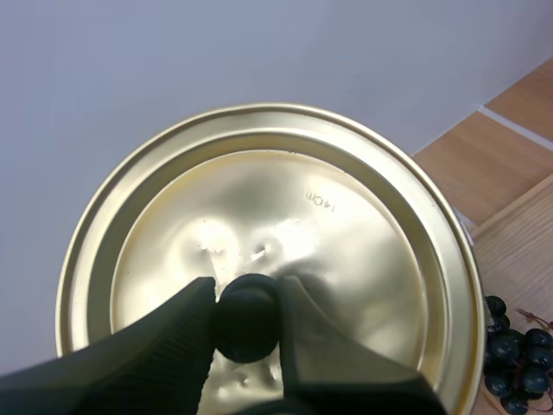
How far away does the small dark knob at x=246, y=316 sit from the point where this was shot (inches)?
4.5 in
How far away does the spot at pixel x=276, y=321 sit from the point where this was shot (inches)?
4.4 in
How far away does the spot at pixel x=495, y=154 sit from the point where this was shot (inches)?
18.7 in
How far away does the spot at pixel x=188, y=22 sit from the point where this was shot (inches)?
9.5 in
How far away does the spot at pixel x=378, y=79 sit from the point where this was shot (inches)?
14.8 in
